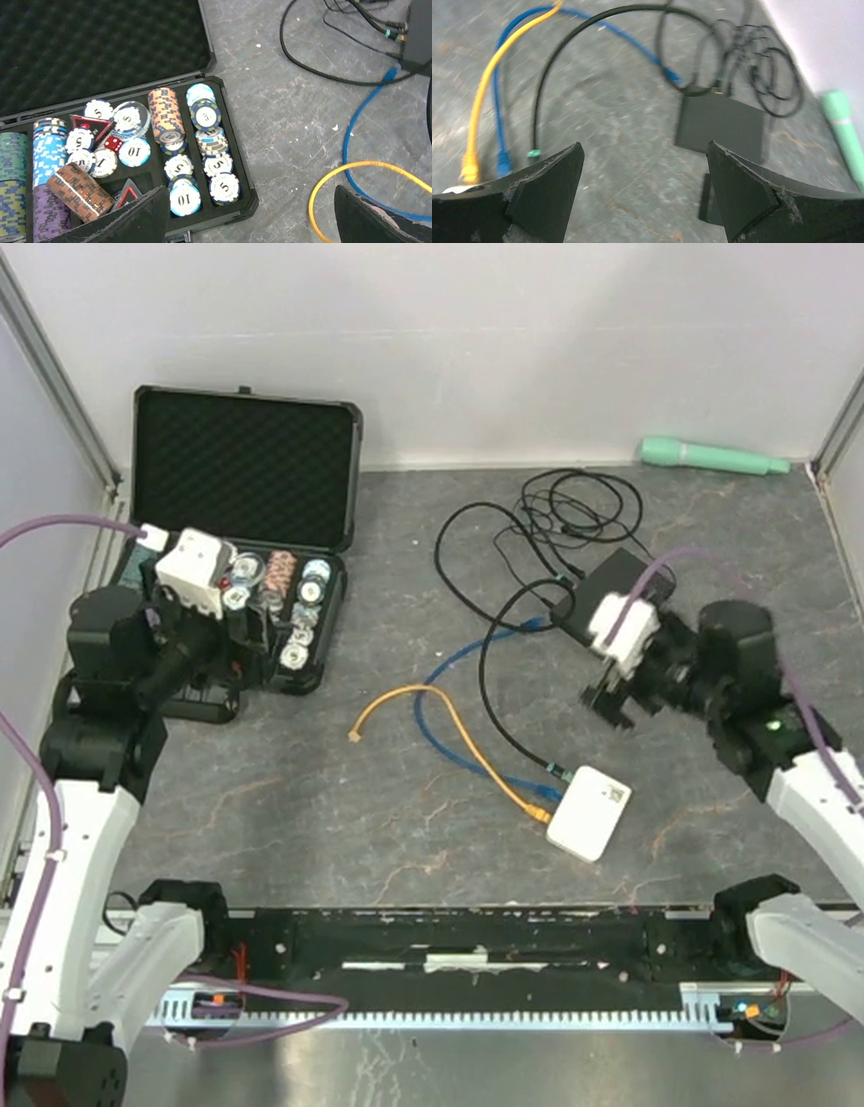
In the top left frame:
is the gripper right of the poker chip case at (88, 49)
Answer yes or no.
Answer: Yes.
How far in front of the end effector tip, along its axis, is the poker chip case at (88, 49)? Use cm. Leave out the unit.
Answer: 28.7
